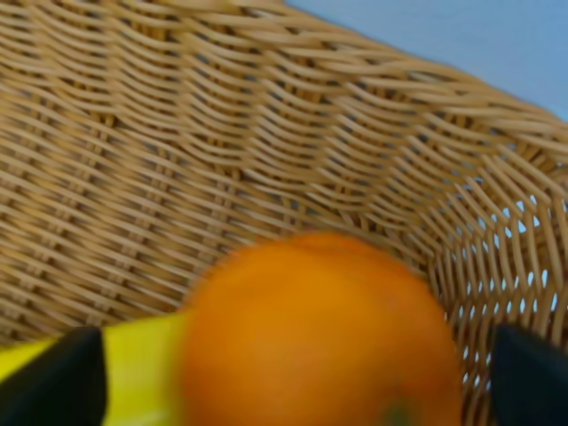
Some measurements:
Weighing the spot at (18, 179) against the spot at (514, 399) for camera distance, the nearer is the spot at (514, 399).
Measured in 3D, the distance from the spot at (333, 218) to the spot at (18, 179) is 0.12 m.
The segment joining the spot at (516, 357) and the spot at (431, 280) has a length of 0.11 m.
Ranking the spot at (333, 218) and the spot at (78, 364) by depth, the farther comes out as the spot at (333, 218).
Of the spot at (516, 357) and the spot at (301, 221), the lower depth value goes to the spot at (516, 357).
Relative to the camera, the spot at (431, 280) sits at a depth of 0.21 m.
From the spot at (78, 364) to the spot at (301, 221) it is 0.12 m.
